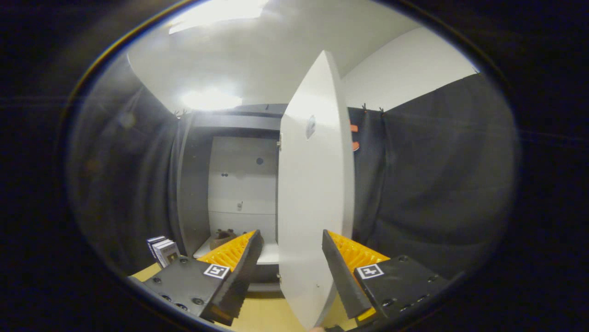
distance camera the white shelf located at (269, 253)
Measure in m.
0.474 meters
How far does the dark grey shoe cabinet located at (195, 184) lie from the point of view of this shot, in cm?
48.0 centimeters
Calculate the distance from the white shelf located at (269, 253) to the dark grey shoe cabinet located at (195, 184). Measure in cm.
40.6 centimeters
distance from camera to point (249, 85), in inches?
53.6 inches
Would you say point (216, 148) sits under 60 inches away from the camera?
yes
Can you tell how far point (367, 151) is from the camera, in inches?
34.7 inches
